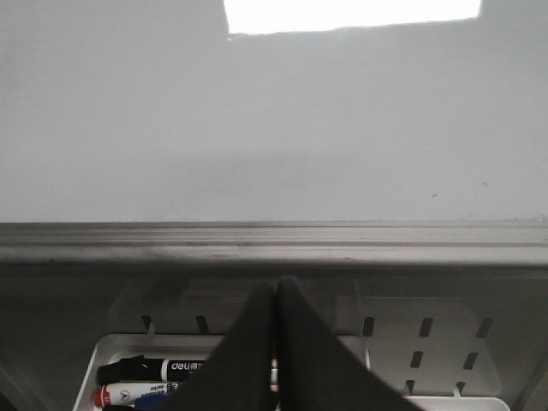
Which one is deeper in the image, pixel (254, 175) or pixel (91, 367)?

pixel (91, 367)

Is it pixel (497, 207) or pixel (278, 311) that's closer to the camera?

pixel (278, 311)

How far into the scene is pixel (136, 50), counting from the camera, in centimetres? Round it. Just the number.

21

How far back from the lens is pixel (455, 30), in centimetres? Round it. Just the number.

20

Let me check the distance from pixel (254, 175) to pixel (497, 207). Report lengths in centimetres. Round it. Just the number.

11

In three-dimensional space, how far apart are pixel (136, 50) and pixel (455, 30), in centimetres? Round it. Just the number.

16

